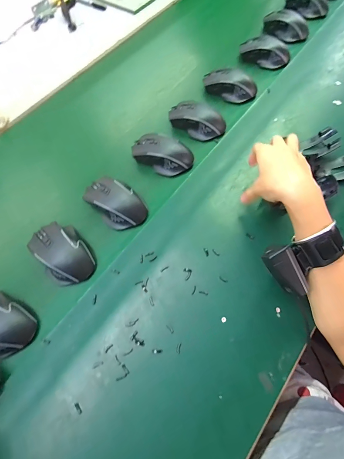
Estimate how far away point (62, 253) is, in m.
0.393
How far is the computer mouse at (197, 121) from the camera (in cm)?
52.8
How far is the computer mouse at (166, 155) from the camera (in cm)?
49.5
